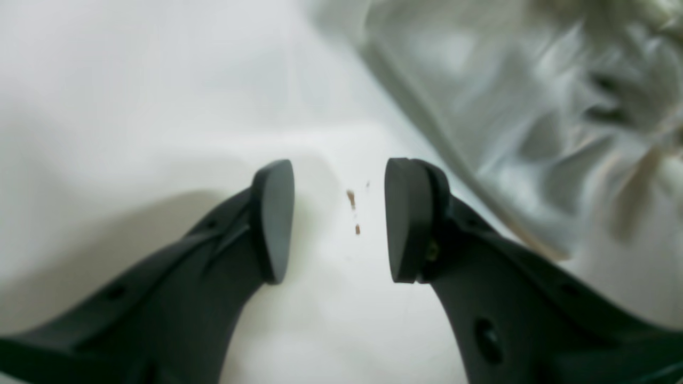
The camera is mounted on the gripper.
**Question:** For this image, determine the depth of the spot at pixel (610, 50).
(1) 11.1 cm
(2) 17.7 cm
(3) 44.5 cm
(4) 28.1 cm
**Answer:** 2

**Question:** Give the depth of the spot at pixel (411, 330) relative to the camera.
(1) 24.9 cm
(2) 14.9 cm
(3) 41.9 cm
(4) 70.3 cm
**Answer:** 2

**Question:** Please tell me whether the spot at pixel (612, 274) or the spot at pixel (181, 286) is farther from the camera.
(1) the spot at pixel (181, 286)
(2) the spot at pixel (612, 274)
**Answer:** 2

